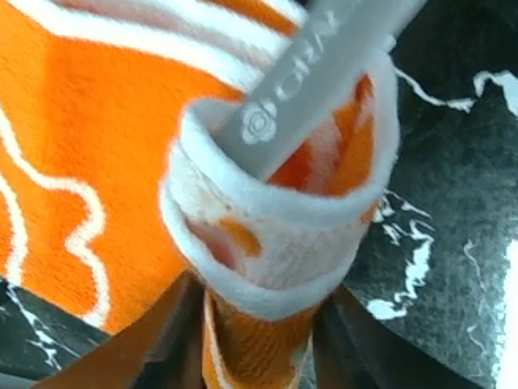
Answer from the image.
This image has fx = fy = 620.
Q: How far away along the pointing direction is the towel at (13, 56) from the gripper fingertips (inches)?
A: 2.1 in
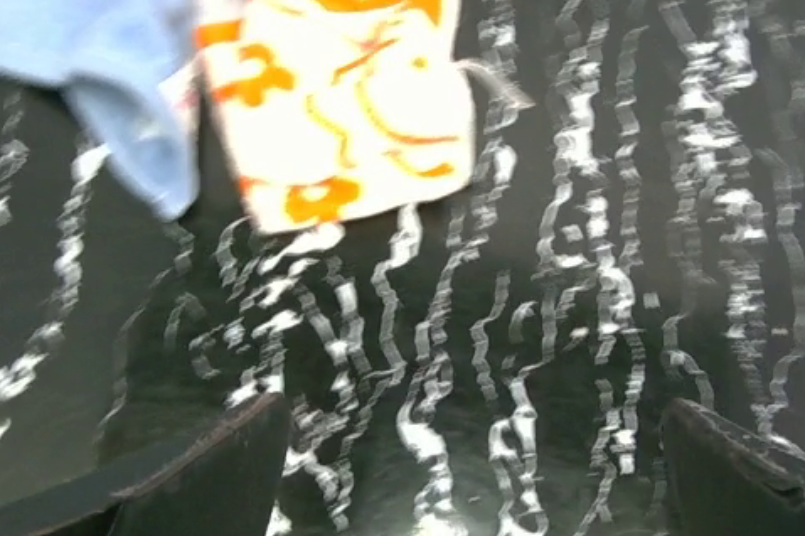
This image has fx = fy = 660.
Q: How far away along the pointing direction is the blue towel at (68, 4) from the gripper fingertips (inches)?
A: 11.3 in
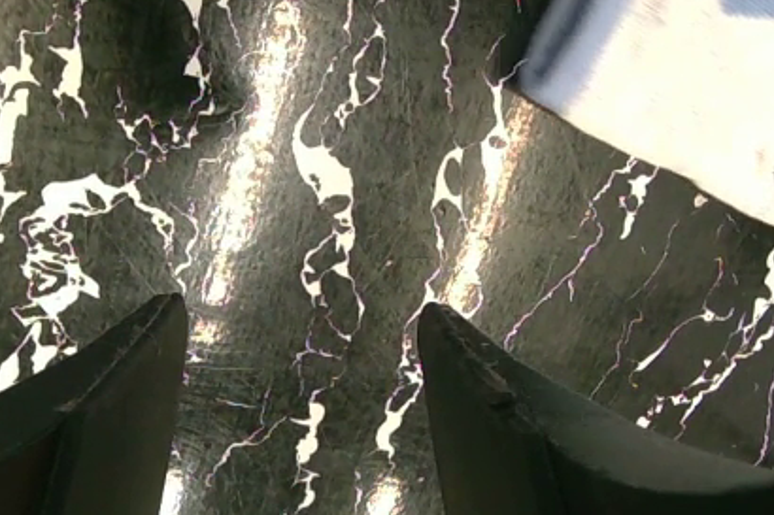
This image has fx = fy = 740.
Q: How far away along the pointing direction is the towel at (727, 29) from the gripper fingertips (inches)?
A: 5.3 in
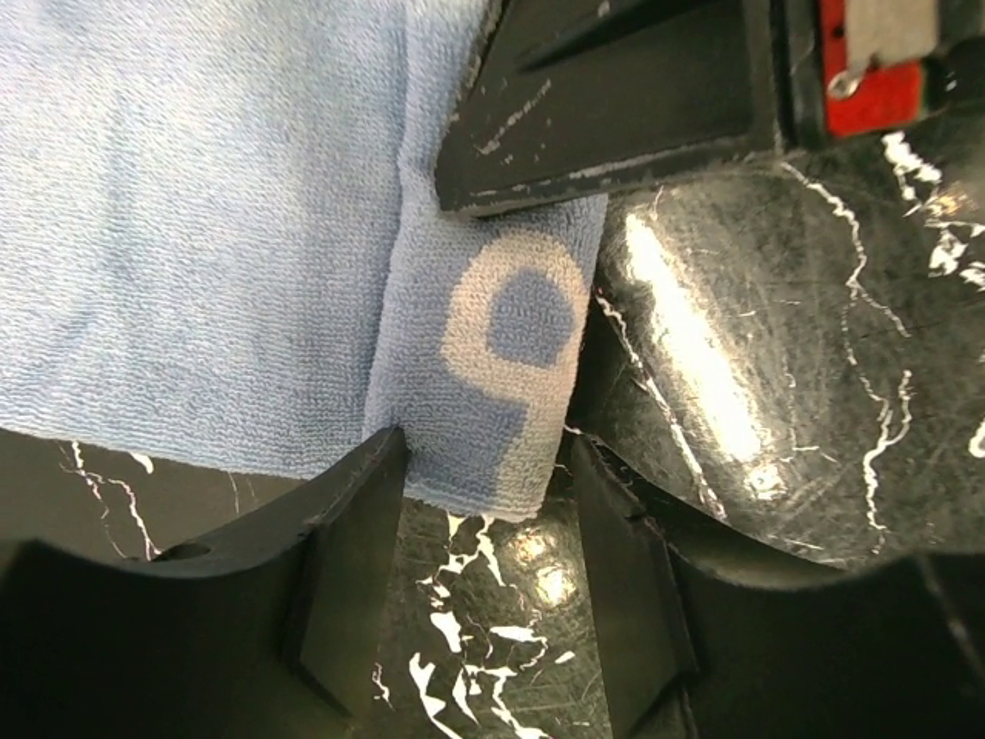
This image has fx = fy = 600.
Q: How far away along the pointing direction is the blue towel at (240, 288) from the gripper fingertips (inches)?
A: 1.1 in
